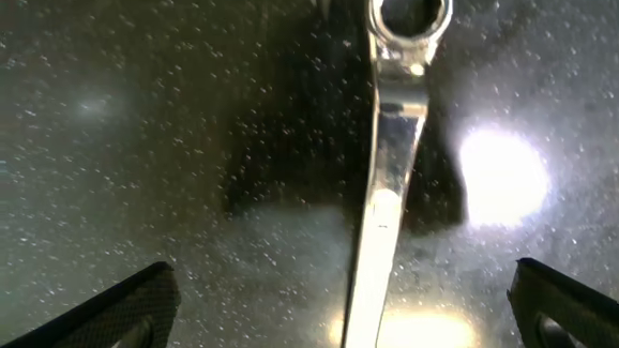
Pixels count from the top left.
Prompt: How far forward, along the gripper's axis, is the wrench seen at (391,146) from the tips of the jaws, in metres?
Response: Roughly 0.019 metres

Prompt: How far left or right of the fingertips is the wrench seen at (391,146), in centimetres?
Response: Right 1.4 centimetres

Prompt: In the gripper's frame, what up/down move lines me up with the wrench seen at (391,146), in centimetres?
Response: Up 3.4 centimetres

